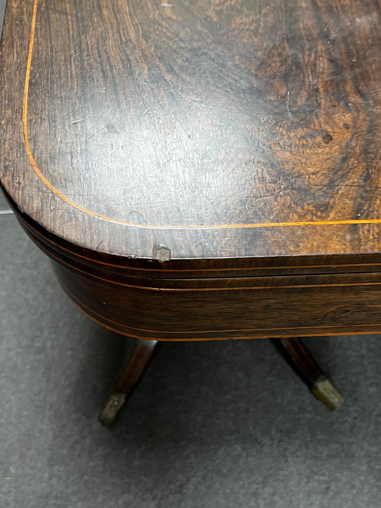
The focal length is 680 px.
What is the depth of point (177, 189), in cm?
89.3
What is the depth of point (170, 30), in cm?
99.9
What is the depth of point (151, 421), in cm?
128.4
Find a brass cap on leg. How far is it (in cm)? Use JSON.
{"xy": [112, 408], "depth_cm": 126.0}
